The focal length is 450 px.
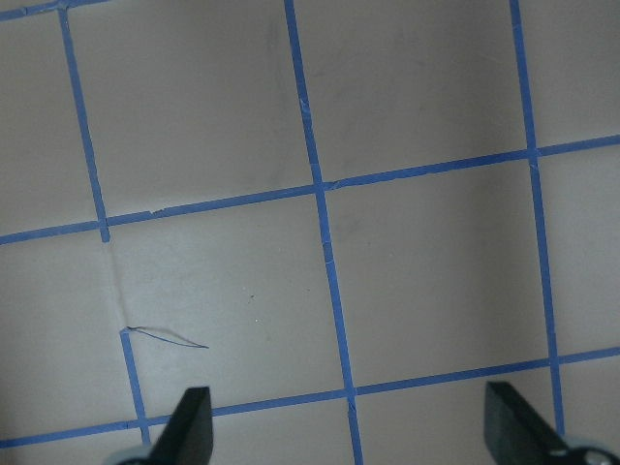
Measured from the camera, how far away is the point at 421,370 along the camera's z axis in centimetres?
52.2

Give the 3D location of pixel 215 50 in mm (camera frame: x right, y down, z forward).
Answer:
(-104, -196, 486)

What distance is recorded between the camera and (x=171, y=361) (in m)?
0.523

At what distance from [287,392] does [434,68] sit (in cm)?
40.0

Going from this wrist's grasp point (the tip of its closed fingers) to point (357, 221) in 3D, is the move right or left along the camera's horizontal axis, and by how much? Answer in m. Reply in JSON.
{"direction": "right", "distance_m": 0.040}

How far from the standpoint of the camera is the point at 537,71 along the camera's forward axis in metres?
0.486

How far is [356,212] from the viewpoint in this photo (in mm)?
503

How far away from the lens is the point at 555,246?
506 mm

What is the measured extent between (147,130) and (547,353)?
1.700 feet

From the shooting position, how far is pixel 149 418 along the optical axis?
0.531 m

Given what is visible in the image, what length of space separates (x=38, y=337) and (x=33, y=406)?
0.085m

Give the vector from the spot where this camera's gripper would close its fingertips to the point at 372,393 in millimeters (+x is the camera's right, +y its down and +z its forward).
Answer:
(59, 130, 365)

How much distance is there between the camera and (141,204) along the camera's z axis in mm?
504

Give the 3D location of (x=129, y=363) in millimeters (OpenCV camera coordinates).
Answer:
(-212, 153, 524)

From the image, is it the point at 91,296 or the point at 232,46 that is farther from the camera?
the point at 91,296

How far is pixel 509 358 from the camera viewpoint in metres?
0.520

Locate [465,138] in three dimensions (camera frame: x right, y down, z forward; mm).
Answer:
(168, -104, 494)

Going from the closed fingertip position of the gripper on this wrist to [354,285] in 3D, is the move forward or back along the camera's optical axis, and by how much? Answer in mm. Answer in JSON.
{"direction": "forward", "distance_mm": 352}

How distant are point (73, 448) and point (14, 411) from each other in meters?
0.082

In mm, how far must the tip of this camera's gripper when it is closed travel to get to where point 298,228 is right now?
352

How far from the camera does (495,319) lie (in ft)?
1.689

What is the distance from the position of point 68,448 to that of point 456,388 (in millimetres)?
466

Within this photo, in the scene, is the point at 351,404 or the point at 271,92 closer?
the point at 271,92

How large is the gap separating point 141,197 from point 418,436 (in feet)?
1.387
